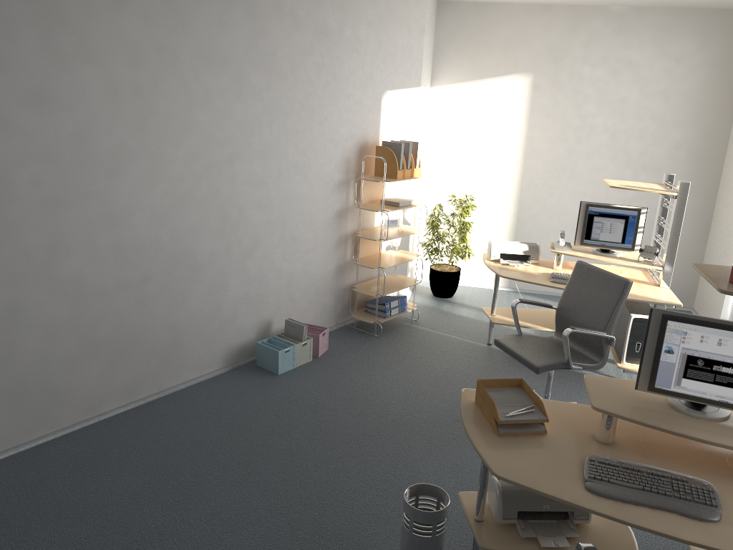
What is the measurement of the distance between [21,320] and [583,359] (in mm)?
3408

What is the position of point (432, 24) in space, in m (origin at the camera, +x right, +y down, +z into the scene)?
(0.66, -2.50, 6.35)

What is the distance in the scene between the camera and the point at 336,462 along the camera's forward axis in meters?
3.74

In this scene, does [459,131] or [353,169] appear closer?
[353,169]

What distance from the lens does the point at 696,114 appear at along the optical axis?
6.29 metres

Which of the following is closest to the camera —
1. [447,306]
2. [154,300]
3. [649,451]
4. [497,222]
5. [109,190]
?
[649,451]

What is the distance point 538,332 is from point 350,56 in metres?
3.00

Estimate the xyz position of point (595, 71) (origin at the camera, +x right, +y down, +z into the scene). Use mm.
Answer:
(2303, -2037, 6371)

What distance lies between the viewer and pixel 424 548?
9.28ft

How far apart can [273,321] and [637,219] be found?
305 cm

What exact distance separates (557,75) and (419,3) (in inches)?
67.1

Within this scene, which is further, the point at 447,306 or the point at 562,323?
the point at 447,306

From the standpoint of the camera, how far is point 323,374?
15.9 ft

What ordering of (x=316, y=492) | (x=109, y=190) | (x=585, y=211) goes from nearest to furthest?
1. (x=316, y=492)
2. (x=109, y=190)
3. (x=585, y=211)

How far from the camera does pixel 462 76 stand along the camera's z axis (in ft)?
21.8

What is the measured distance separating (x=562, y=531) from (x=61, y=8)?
11.8 ft

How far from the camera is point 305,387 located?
464 cm

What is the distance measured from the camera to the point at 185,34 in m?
3.95

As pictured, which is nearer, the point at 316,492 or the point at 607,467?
the point at 607,467

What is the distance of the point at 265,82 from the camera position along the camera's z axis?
14.8 feet

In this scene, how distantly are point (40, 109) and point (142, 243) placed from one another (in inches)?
39.3

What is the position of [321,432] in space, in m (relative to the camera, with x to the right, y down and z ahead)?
(-0.29, 1.01, 4.04)

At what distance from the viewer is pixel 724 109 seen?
6224 millimetres
